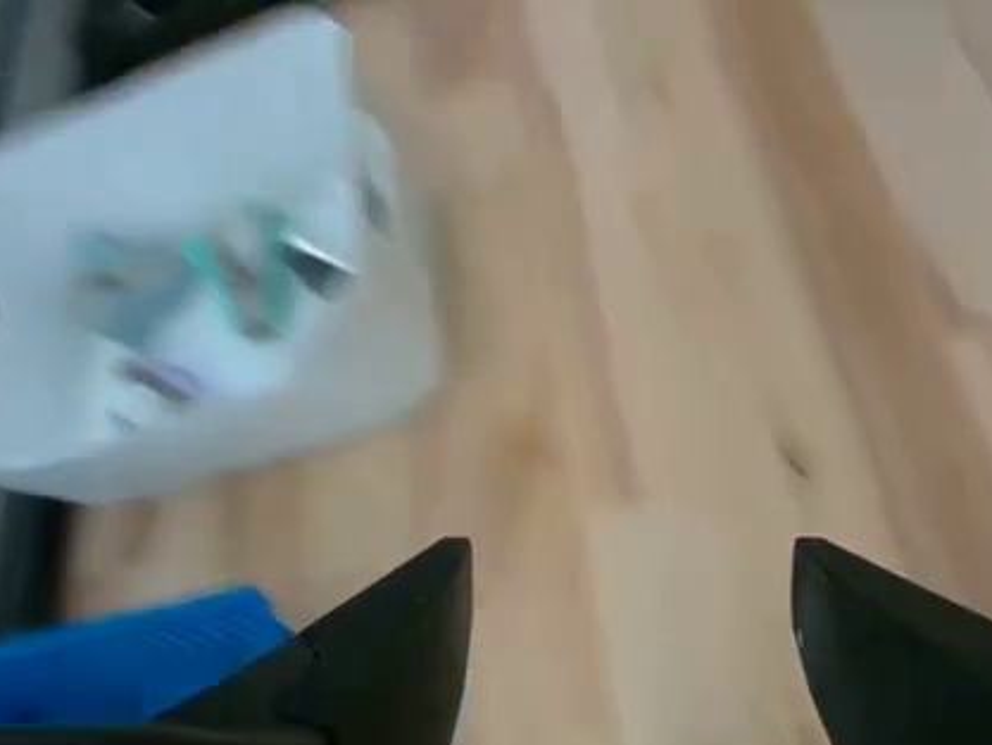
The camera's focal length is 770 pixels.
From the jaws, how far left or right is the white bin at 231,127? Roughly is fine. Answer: 15 centimetres to the left.
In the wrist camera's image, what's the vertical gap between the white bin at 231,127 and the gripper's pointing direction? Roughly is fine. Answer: 7 centimetres up.
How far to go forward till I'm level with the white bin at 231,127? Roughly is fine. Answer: 24 centimetres.
